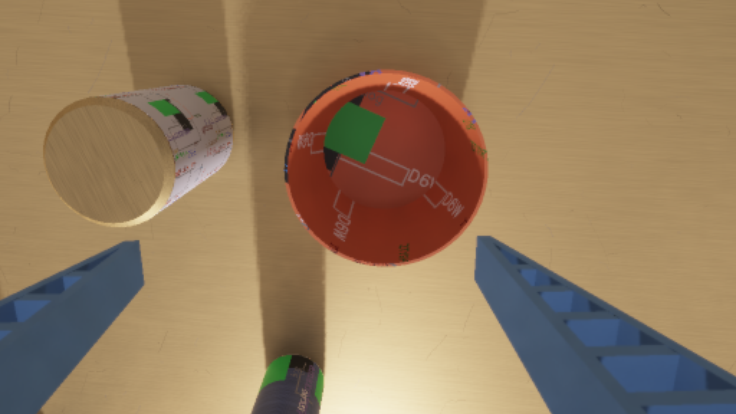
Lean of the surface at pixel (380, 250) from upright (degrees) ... 9 deg
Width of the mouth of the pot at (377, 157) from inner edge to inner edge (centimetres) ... 12.2 centimeters
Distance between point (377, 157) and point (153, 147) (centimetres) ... 16.3 centimeters
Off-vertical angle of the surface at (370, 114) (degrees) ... 90 deg
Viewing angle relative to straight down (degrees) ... 19 deg
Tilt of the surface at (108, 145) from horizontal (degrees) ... 0 deg
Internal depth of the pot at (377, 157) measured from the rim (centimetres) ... 6.6 centimeters
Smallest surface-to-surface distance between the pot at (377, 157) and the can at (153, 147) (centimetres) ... 5.3 centimeters
